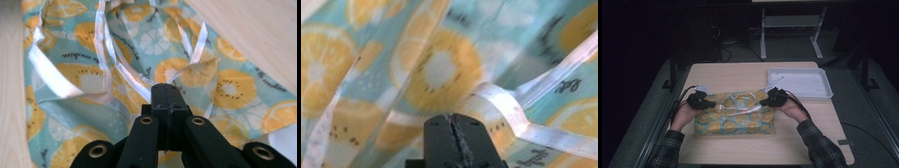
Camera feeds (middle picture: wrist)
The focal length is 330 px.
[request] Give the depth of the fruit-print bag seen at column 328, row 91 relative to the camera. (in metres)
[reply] About 0.168 m from the camera.
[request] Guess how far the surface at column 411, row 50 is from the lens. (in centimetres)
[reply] The depth is 17.8 cm.
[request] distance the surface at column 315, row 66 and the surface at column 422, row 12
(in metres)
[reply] Approximately 0.065 m.
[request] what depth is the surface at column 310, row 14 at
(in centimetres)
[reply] About 20.1 cm.
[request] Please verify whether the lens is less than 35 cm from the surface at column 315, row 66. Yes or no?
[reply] Yes
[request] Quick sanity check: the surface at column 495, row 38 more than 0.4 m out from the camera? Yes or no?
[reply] No
